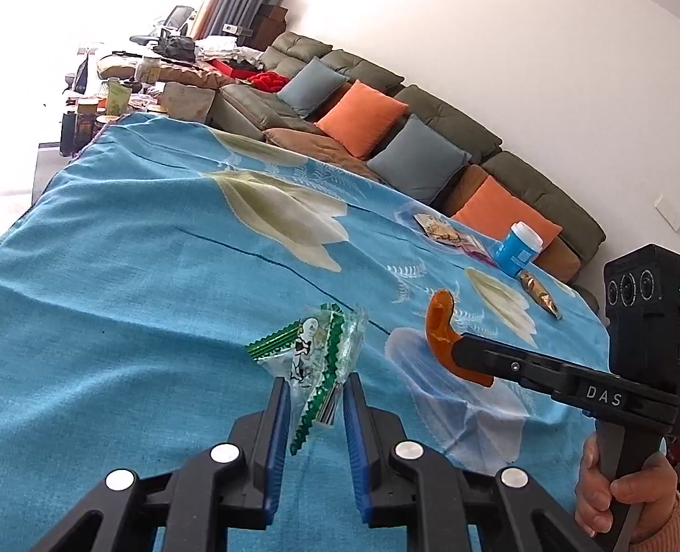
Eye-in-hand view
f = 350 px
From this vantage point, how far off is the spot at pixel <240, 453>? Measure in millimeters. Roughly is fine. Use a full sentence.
From the viewpoint of this photo, the spot at pixel <240, 453> is 70 millimeters away.
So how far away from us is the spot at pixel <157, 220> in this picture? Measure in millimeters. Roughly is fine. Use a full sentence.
The photo places the spot at pixel <157, 220> at a depth of 214 millimeters.
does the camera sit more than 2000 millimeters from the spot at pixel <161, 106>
no
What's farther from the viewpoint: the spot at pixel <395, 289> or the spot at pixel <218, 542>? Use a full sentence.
Of the spot at pixel <395, 289> and the spot at pixel <218, 542>, the more distant from the viewpoint is the spot at pixel <395, 289>.
